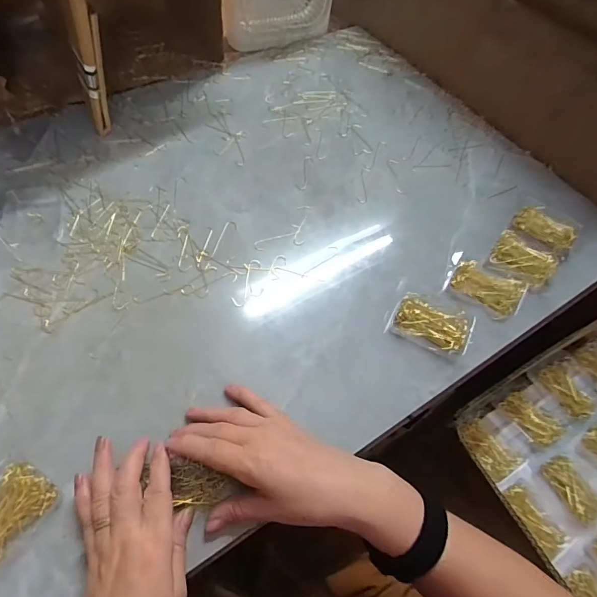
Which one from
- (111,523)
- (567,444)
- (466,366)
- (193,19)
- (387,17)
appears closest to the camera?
(111,523)

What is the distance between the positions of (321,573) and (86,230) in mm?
479

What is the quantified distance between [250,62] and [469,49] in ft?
1.143

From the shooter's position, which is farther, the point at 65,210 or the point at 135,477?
the point at 65,210

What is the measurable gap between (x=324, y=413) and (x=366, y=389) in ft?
0.167

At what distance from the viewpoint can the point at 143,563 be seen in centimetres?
25.9

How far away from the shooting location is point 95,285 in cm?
41.9

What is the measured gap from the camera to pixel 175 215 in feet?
1.583

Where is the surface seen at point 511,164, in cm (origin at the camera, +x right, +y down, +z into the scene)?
(30.7, -19.4, 60.8)

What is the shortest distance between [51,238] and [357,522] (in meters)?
0.430

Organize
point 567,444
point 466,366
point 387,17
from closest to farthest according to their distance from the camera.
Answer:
point 466,366
point 567,444
point 387,17

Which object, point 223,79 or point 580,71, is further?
point 223,79

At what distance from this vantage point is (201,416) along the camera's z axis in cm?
34.5

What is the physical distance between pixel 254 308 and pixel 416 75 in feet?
1.809

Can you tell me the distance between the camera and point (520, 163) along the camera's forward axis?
0.616 meters

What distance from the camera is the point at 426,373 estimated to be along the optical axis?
0.414m

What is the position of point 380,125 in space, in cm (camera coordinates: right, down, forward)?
(12.1, -26.1, 61.7)

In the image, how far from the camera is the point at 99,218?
46.6 cm

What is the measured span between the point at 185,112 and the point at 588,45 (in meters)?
0.527

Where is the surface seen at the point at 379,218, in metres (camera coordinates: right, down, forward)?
(0.100, -0.101, 0.519)

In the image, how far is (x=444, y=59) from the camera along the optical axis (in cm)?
69.9

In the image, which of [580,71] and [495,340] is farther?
[580,71]

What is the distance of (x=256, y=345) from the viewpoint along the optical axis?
40.4 cm
